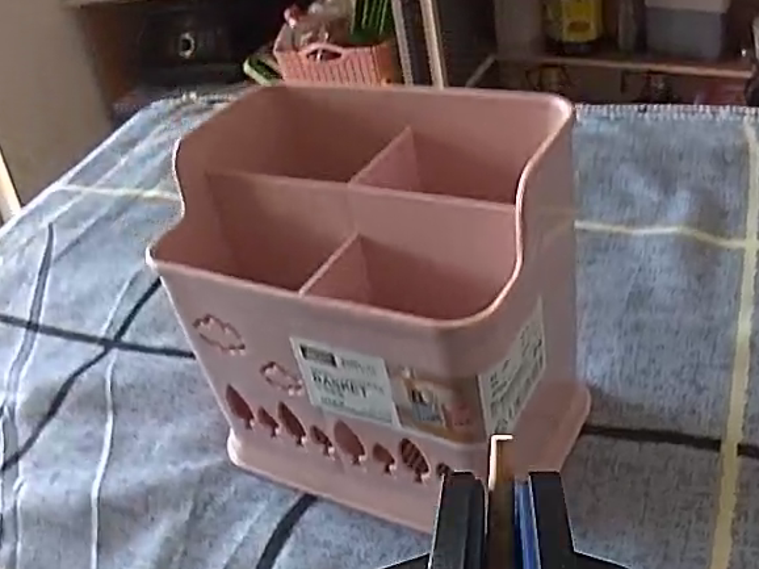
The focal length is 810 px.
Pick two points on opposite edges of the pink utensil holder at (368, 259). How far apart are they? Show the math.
Real span ≈ 17.3 cm
Opposite edges: (355, 88), (381, 516)
Span in pixels = √((381 − 355)² + (516 − 88)²) = 429 px
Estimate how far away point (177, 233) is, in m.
0.302
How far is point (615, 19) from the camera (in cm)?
149.4
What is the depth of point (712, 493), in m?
0.304
